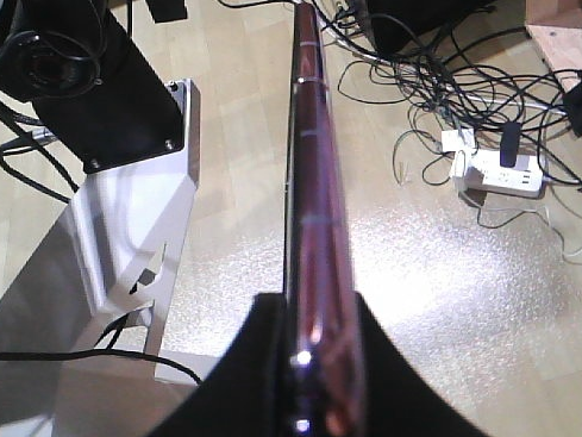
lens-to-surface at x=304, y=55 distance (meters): 0.16
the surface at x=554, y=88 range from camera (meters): 1.32
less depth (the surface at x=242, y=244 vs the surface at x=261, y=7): surface at x=242, y=244
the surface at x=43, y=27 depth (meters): 0.40
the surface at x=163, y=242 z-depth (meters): 0.54
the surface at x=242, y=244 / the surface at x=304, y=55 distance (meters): 1.20
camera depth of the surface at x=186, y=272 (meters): 1.36
